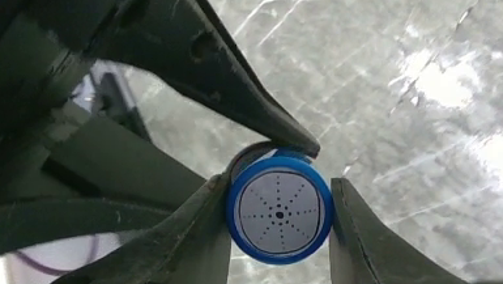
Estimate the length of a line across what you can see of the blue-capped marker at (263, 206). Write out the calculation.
Physical span ≈ 2.6 cm
Edge pixels: (226, 206), (332, 206)
Span in pixels = 332 - 226 = 106 px
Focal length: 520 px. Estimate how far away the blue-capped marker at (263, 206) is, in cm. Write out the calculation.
Distance = focal length × physical span / span in pixels = 520 × 2.6 / 106 = 12.8 cm
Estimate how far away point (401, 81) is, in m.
0.323
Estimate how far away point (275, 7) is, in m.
0.419
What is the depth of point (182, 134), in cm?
51.9
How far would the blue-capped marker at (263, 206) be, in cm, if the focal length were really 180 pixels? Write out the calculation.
Distance = focal length × physical span / span in pixels = 180 × 2.6 / 106 = 4.4 cm
